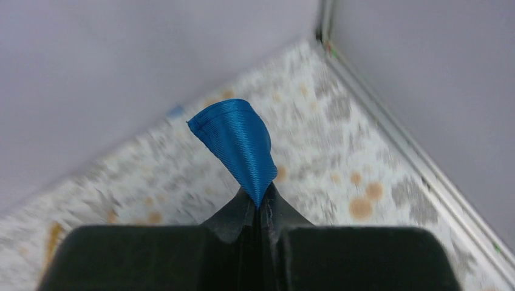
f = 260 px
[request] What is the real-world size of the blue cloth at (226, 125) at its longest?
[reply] approx. 0.045 m
